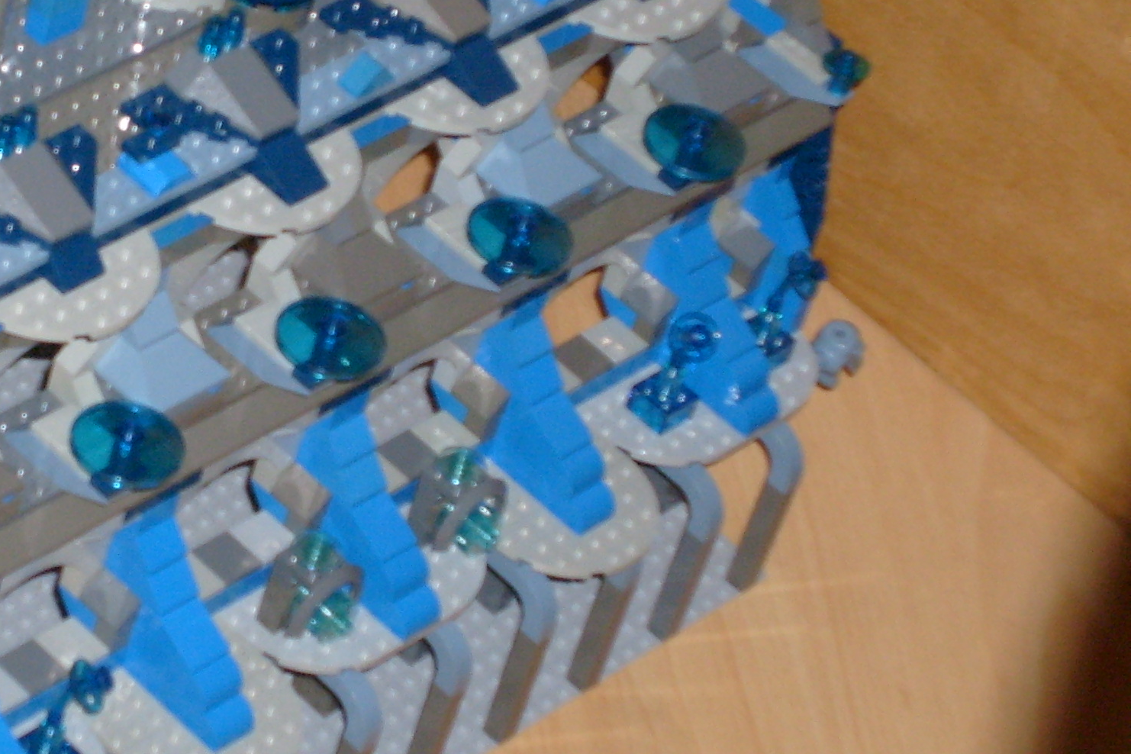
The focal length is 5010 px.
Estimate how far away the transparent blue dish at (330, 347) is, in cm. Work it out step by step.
Endpoints: (276, 341), (386, 341)
Actual size ≈ 3.1 cm
Size in pixels = 386 - 276 = 110 px
Distance = focal length · actual size / size in pixels = 5010 · 3.1 / 110 = 141.2 cm
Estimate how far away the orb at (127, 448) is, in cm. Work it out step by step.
Endpoints: (70, 448), (184, 448)
Actual size ≈ 3.2 cm
Size in pixels = 184 - 70 = 114 px
Distance = focal length · actual size / size in pixels = 5010 · 3.2 / 114 = 140.6 cm
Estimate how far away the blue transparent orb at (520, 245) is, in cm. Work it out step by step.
Endpoints: (468, 240), (572, 240)
Actual size ≈ 3.0 cm
Size in pixels = 572 - 468 = 104 px
Distance = focal length · actual size / size in pixels = 5010 · 3.0 / 104 = 144.5 cm
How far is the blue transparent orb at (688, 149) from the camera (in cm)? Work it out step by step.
Endpoints: (644, 143), (745, 143)
Actual size ≈ 3.1 cm
Size in pixels = 745 - 644 = 101 px
Distance = focal length · actual size / size in pixels = 5010 · 3.1 / 101 = 153.8 cm
